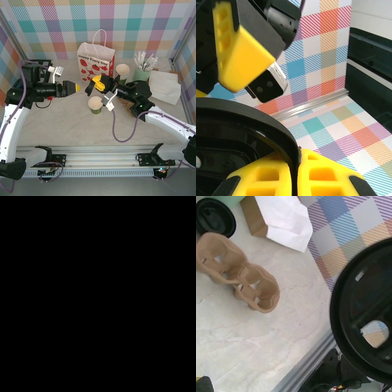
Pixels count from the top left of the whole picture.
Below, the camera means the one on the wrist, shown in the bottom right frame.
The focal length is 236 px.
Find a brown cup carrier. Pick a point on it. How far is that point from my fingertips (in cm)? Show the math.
Where the fingertips would meet: at (327, 390), depth ≈ 9.3 cm
Brown cup carrier: at (236, 273), depth ≈ 48.4 cm
Forward = object depth - fingertip depth = 48.4 - 9.3 = 39.1 cm
Right of the fingertips ≈ -18.5 cm
Down from the fingertips ≈ -9.2 cm
Distance = √(forward² + right² + down²) = √(39.1² + (-18.5)² + (-9.2)²) = 44.2 cm
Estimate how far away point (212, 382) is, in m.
0.417
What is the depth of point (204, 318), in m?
0.442
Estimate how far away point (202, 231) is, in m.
0.479
